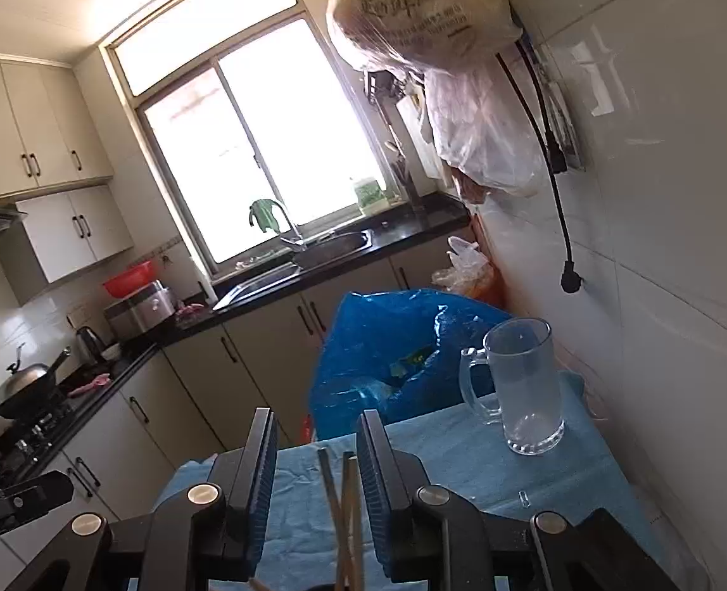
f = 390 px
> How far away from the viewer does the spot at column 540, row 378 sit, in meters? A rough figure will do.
Maybe 0.4 m.
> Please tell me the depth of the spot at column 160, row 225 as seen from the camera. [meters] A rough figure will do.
It's about 2.0 m away.
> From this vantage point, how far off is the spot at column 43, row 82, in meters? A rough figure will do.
Close to 1.3 m.
